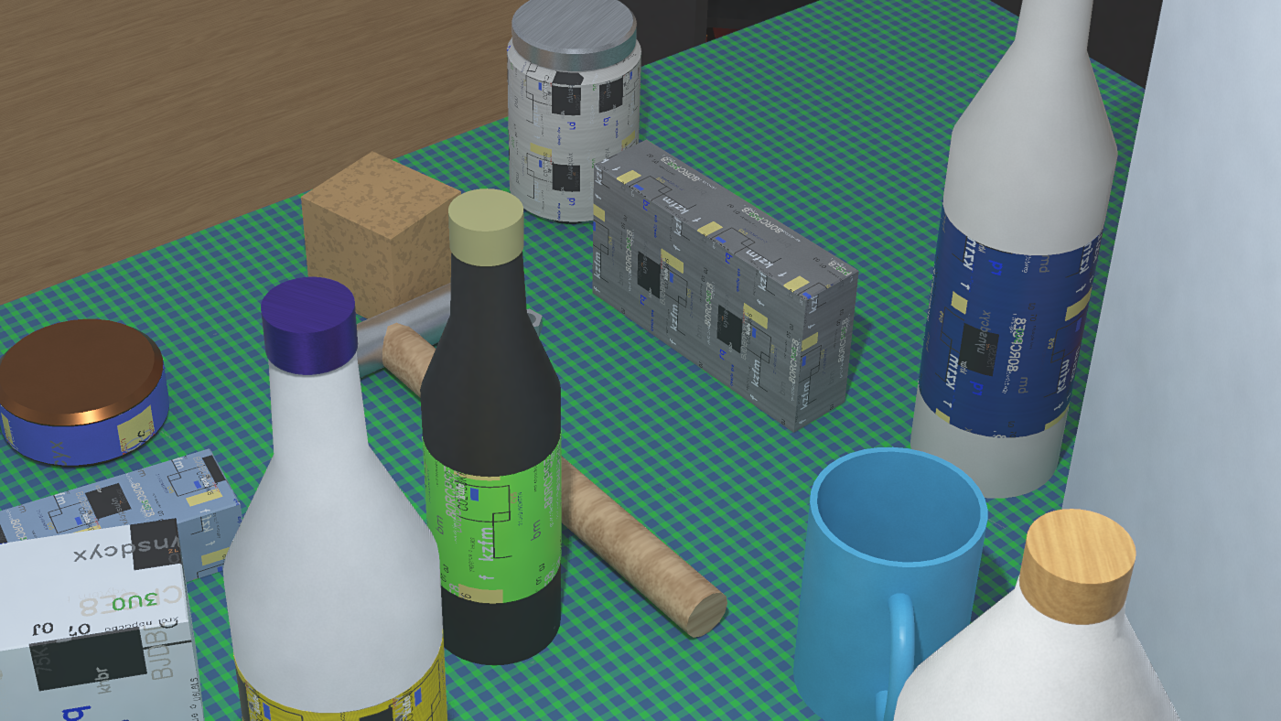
Question: Estimate how far from the lens the mug at (877,597) is.
Options: 455 mm | 1737 mm | 890 mm | 233 mm
Answer: 890 mm

Question: I need to know which of the box at (723,284) and the bottle at (492,446) is farther from the camera.
Options: the bottle | the box
Answer: the box

Question: Find the depth of the can at (82,392).
Options: 1060 mm | 1735 mm | 4650 mm | 2841 mm
Answer: 1060 mm

Question: Need depth of pixel (13,641) from the camera.
Options: 585 mm | 866 mm
Answer: 866 mm

Question: Give an estimate of the distance between the bottle at (492,446) and pixel (532,640).
Options: 123 mm | 186 mm | 426 mm | 281 mm
Answer: 123 mm

Question: Range to pixel (392,530)?
Options: 1312 mm | 730 mm
Answer: 730 mm

Question: Need to know if pixel (438,368) is further from the camera than pixel (935,428).
Options: Yes | No
Answer: No

Question: depth from camera for pixel (993,582)
Options: 4902 mm | 466 mm | 1020 mm | 2236 mm
Answer: 1020 mm

